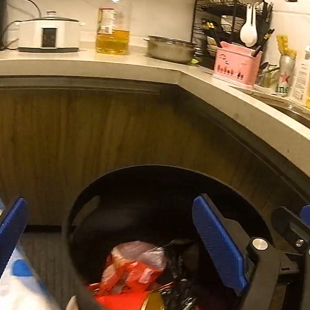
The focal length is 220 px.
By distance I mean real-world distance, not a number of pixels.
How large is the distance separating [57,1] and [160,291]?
1.239 metres

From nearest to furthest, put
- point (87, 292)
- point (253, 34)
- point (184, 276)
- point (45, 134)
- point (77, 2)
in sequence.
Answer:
point (87, 292) < point (184, 276) < point (45, 134) < point (253, 34) < point (77, 2)

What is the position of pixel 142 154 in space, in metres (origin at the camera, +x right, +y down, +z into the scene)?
(-0.049, -0.001, 0.831)

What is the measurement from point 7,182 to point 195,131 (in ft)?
2.274

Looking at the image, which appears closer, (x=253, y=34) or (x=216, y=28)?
(x=253, y=34)

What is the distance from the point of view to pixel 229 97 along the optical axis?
0.467 metres

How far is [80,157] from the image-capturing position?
74.8 cm

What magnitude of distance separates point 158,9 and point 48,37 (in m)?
0.693

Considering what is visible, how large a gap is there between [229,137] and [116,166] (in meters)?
0.449

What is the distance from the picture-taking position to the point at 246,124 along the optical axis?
418mm

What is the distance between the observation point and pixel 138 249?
31.1 centimetres

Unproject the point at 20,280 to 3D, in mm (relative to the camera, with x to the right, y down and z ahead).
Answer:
(-141, 146, 187)

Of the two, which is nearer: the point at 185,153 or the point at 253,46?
the point at 185,153

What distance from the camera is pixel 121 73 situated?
2.071ft

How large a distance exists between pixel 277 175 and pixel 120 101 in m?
0.515

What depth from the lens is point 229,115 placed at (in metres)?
0.470

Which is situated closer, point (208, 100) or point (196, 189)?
point (196, 189)

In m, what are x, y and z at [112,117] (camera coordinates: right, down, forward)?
(-0.137, -0.122, 0.714)

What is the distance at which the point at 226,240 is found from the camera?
7.9 centimetres

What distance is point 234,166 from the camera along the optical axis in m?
0.500

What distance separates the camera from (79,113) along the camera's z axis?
2.191ft

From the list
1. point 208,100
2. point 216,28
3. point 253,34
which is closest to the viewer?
point 208,100

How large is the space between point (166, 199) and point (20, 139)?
0.563 meters
